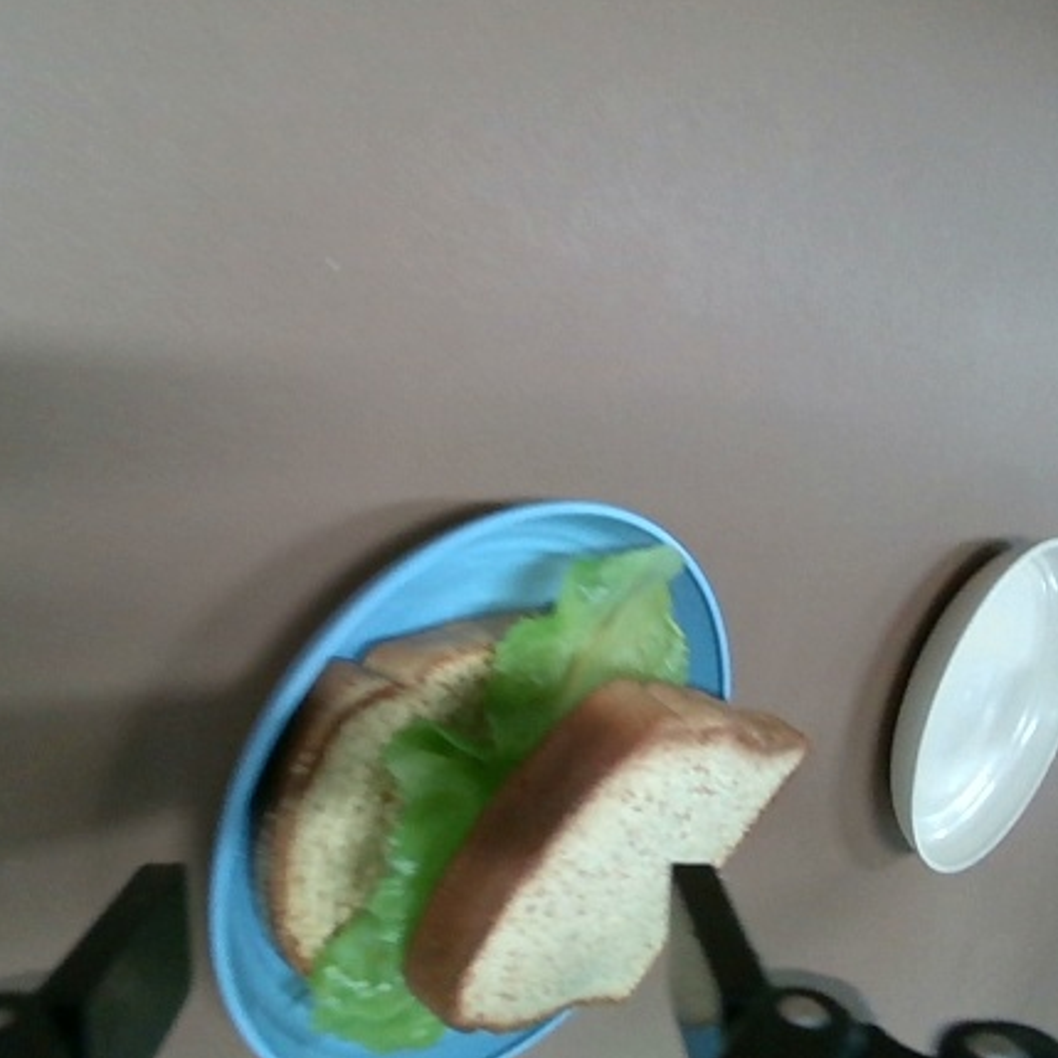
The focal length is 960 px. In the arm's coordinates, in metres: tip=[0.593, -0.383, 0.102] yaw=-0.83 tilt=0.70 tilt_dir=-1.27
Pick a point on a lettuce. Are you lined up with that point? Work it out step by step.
Lettuce: at (546, 681)
Going straight down, the gripper lands at: (199, 667)
Error right in the picture ≈ 0.091 m
Error up in the picture ≈ -0.025 m
Picture right, in the arm's axes = (cos(yaw), sin(yaw)) = (cos(-0.83), sin(-0.83)) = (0.675, -0.738)
Picture up, in the arm's axes = (-sin(yaw), cos(yaw)) = (0.738, 0.675)
Move = error right × picture right + error up × picture up = 0.091 × (0.675, -0.738) + (-0.025) × (0.738, 0.675) = (0.043, -0.084) m
Target = tip + move = (0.593, -0.383) + (0.043, -0.084) = (0.636, -0.467) m
Distance to move = √(0.043² + (-0.084)²) = 0.094 m
Lined up (within 0.02 m)? 0.094 ≥ 0.02, so no
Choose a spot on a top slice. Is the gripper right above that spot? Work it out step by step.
Top slice: at (595, 857)
Going straight down, the gripper lands at: (199, 667)
Error right in the picture ≈ 0.058 m
Error up in the picture ≈ -0.036 m
Picture right, in the arm's axes = (cos(yaw), sin(yaw)) = (cos(-0.83), sin(-0.83)) = (0.675, -0.738)
Picture up, in the arm's axes = (-sin(yaw), cos(yaw)) = (0.738, 0.675)
Move = error right × picture right + error up × picture up = 0.058 × (0.675, -0.738) + (-0.036) × (0.738, 0.675) = (0.013, -0.067) m
Target = tip + move = (0.593, -0.383) + (0.013, -0.067) = (0.606, -0.450) m
Distance to move = √(0.013² + (-0.067)²) = 0.068 m
Lined up (within 0.02 m)? 0.068 ≥ 0.02, so no
